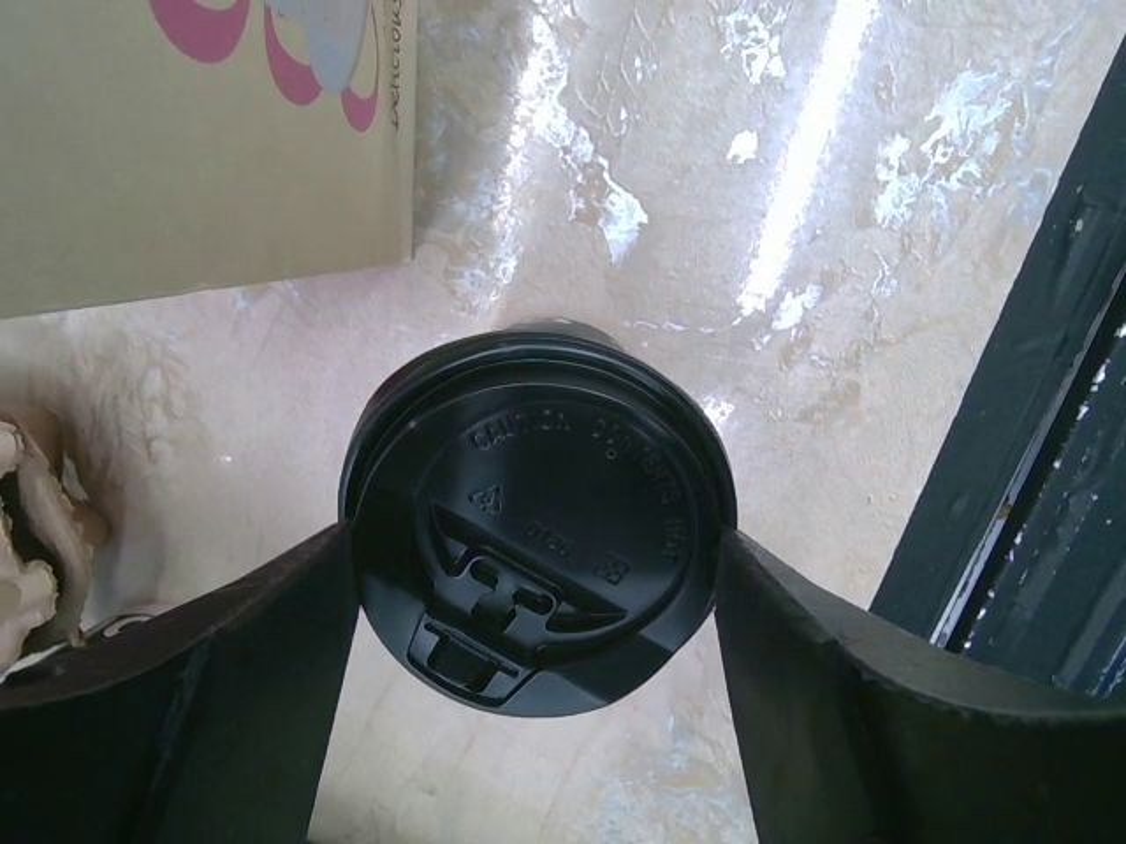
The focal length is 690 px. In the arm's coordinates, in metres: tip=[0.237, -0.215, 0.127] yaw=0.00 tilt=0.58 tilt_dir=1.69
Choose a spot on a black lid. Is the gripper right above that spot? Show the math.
Black lid: at (537, 491)
Where the gripper would land: (536, 540)
Offset right in the image ≈ 0.001 m
Offset up in the image ≈ 0.015 m
Image right, in the arm's axes = (cos(yaw), sin(yaw)) = (cos(0.00), sin(0.00)) = (1.000, 0.000)
Image up, in the arm's axes = (-sin(yaw), cos(yaw)) = (0.000, 1.000)
Move = offset right * image right + offset up * image up = 0.001 * (1.000, 0.000) + 0.015 * (0.000, 1.000) = (0.001, 0.015) m
Target = tip + move = (0.237, -0.215) + (0.001, 0.015) = (0.238, -0.200) m
Distance to move = sqrt(0.001^2 + 0.015^2) = 0.015 m
Lined up (within 0.02 m)? 0.015 < 0.02, so yes
